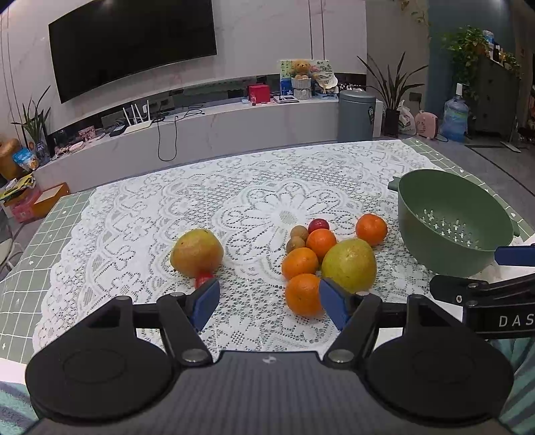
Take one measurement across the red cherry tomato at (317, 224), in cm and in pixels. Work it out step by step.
Physical size ~ 2.9 cm
Opposite edges: (308, 227), (328, 222)
Size in the image = sqrt((328 - 308)**2 + (227 - 222)**2) = 21 px
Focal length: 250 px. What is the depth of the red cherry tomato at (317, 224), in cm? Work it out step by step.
Distance from the camera = focal length * physical size / size in the image = 250 * 2.9 / 21 = 34.5 cm
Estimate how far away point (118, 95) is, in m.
1.395
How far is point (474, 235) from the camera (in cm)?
31.5
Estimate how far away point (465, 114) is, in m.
1.649
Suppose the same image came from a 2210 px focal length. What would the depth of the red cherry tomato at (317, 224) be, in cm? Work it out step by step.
Distance from the camera = focal length * physical size / size in the image = 2210 * 2.9 / 21 = 305.2 cm
